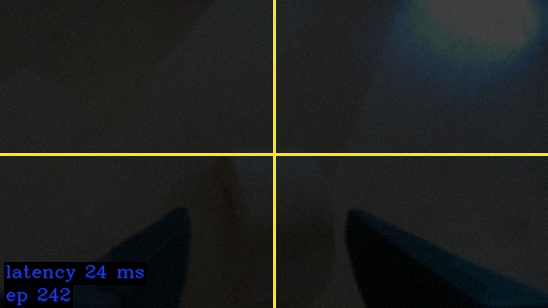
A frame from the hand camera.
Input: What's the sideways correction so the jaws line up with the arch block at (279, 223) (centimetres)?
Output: right by 0.6
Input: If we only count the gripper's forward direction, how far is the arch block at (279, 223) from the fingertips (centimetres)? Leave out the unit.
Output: 1.2
